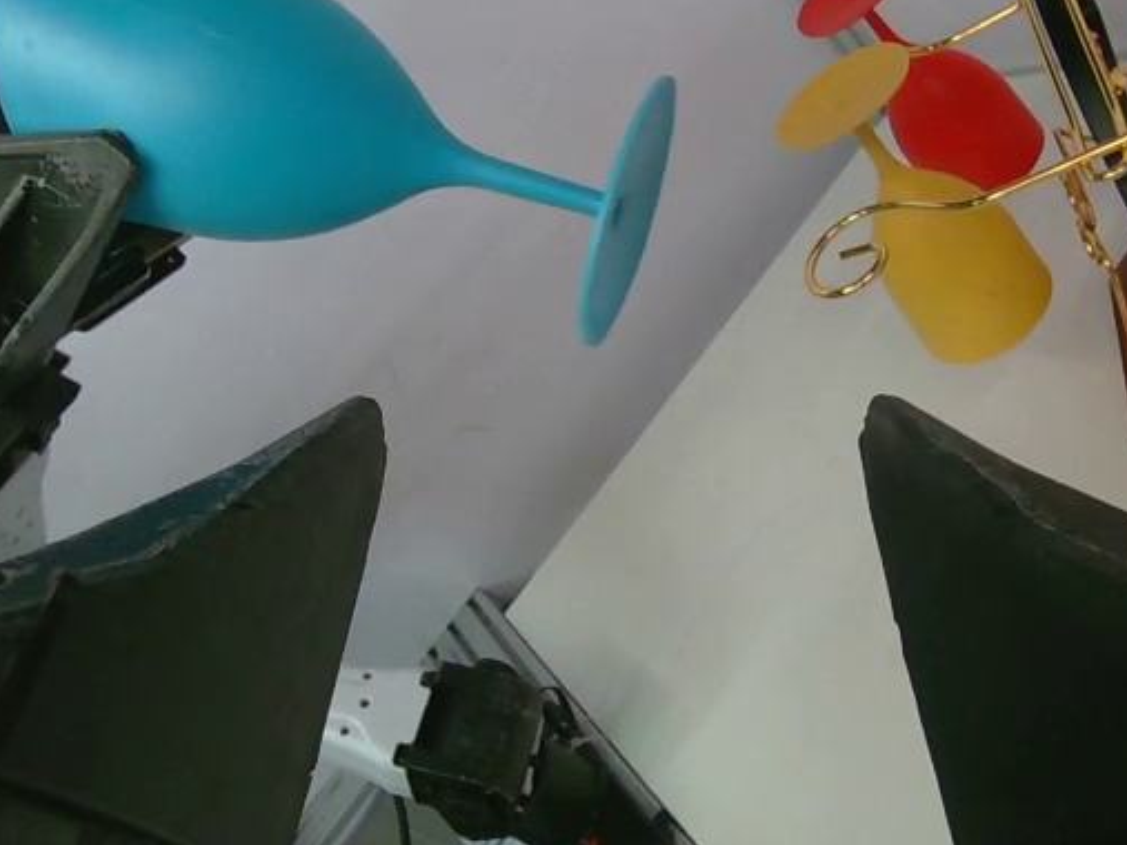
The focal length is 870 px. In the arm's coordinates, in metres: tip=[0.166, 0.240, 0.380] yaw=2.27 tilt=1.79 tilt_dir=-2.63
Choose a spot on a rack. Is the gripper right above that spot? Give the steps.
Rack: pixel (1070, 27)
Spot straight below the gripper: below the image
Gap right in the image ≈ 0.133 m
Gap up in the image ≈ 0.224 m
Image right, in the arm's axes = (cos(yaw), sin(yaw)) = (cos(2.27), sin(2.27)) = (-0.644, 0.765)
Image up, in the arm's axes = (-sin(yaw), cos(yaw)) = (-0.765, -0.644)
Move = gap right × image right + gap up × image up = 0.133 × (-0.644, 0.765) + 0.224 × (-0.765, -0.644) = (-0.257, -0.043) m
Target = tip + move = (0.166, 0.240) + (-0.257, -0.043) = (-0.091, 0.197) m
Length of the move = √((-0.257)² + (-0.043)²) = 0.261 m
Lined up (within 0.02 m)? 0.261 ≥ 0.02, so no
